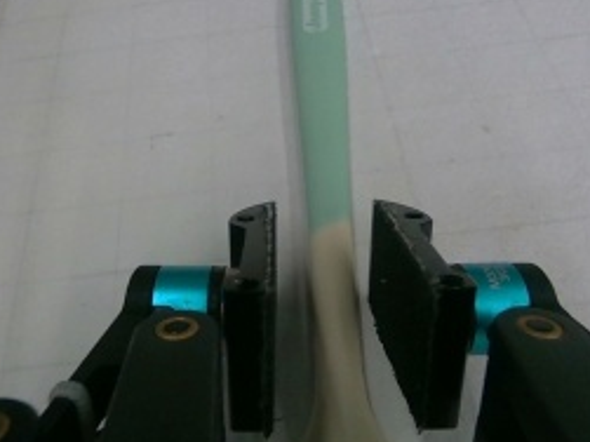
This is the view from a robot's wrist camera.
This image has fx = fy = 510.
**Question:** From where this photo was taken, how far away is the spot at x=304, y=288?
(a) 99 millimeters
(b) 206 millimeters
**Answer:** (a)

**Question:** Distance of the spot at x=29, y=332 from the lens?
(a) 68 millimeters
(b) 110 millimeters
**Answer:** (b)

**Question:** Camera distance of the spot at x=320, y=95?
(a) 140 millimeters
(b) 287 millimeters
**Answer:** (a)

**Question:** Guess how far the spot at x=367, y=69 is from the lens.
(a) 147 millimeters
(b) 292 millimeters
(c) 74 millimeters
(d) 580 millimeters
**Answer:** (a)

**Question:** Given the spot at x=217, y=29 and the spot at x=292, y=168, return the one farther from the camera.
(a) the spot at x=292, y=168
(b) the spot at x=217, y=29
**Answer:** (b)

